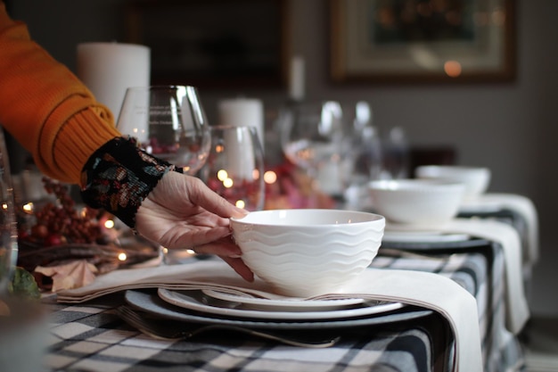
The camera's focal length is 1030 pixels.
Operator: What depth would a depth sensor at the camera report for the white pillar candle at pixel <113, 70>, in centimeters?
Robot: 139.9 centimeters
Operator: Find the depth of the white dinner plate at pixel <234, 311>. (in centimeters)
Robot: 94.0 centimeters
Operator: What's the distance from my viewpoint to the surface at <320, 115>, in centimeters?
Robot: 198.6 centimeters
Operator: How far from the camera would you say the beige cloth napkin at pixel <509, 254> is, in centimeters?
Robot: 142.2 centimeters
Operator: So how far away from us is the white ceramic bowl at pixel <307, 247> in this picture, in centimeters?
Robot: 97.0 centimeters
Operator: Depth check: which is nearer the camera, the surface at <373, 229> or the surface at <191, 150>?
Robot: the surface at <373, 229>
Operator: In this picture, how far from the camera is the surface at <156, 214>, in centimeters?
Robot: 110.2 centimeters
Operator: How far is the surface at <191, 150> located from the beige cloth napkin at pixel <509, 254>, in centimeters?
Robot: 47.7 centimeters
